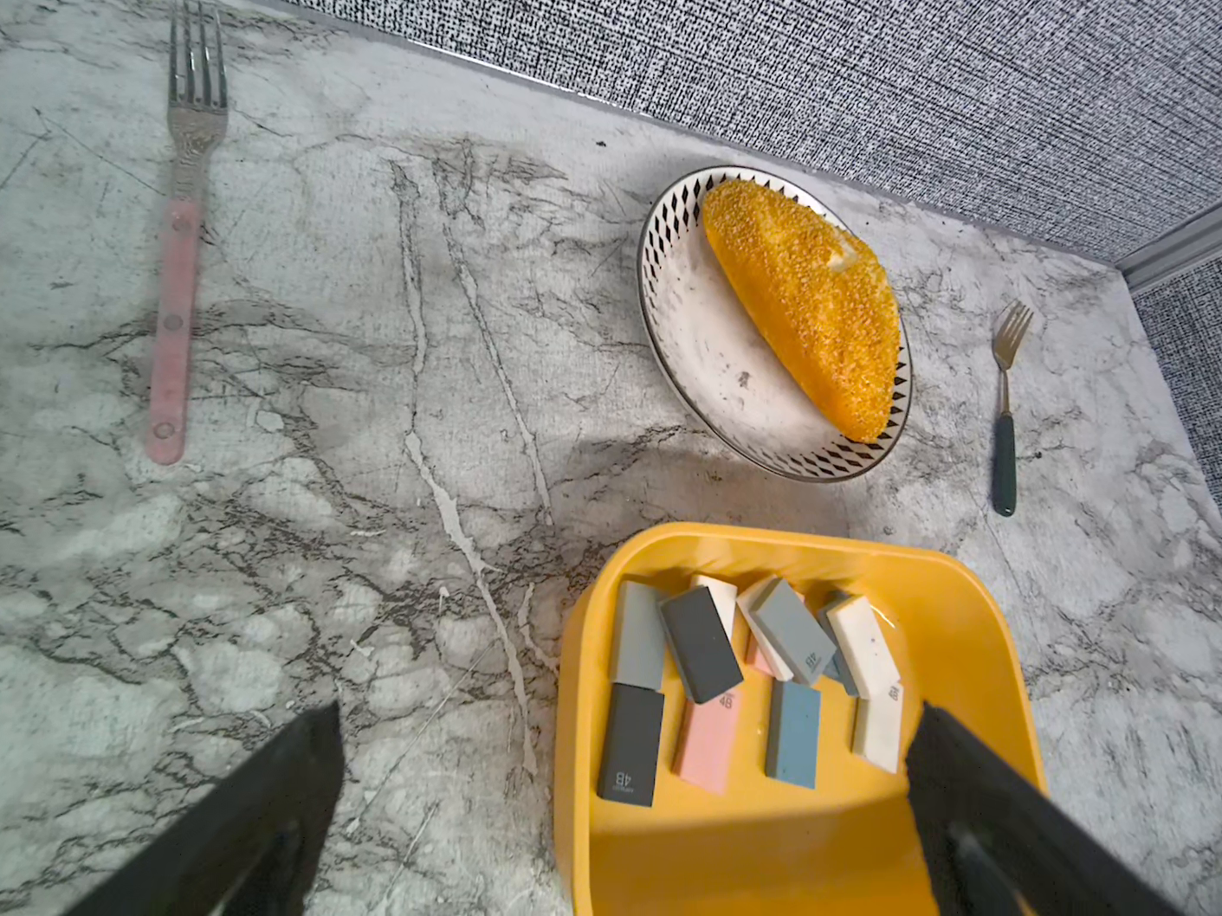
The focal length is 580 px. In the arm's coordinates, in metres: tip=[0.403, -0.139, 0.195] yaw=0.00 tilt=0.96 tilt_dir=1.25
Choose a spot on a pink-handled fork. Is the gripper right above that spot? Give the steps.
Pink-handled fork: at (177, 274)
Where the gripper would land: (438, 702)
Error right in the image ≈ -0.131 m
Error up in the image ≈ 0.160 m
Image right, in the arm's axes = (cos(yaw), sin(yaw)) = (cos(0.00), sin(0.00)) = (1.000, 0.000)
Image up, in the arm's axes = (-sin(yaw), cos(yaw)) = (0.000, 1.000)
Move = error right × image right + error up × image up = -0.131 × (1.000, 0.000) + 0.160 × (0.000, 1.000) = (-0.131, 0.160) m
Target = tip + move = (0.403, -0.139) + (-0.131, 0.160) = (0.272, 0.021) m
Length of the move = √((-0.131)² + 0.160²) = 0.207 m
Lined up (within 0.02 m)? 0.207 ≥ 0.02, so no
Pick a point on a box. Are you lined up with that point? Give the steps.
Box: at (798, 849)
Where the gripper would land: (438, 702)
Error right in the image ≈ 0.177 m
Error up in the image ≈ -0.063 m
Image right, in the arm's axes = (cos(yaw), sin(yaw)) = (cos(0.00), sin(0.00)) = (1.000, 0.000)
Image up, in the arm's axes = (-sin(yaw), cos(yaw)) = (0.000, 1.000)
Move = error right × image right + error up × image up = 0.177 × (1.000, 0.000) + (-0.063) × (0.000, 1.000) = (0.177, -0.063) m
Target = tip + move = (0.403, -0.139) + (0.177, -0.063) = (0.580, -0.202) m
Length of the move = √(0.177² + (-0.063)²) = 0.188 m
Lined up (within 0.02 m)? 0.188 ≥ 0.02, so no
